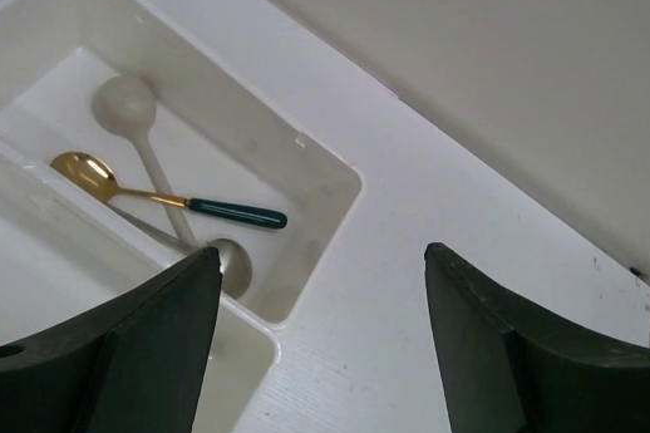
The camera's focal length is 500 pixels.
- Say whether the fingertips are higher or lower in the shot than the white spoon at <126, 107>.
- Lower.
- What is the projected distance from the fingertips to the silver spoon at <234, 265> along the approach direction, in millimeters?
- 130mm.
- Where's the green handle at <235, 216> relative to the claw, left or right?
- Left.
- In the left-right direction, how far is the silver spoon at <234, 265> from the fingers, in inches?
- Left: 3.1in.
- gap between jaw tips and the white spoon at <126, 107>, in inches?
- 11.7in.
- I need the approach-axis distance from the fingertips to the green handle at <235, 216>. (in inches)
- 6.6in.
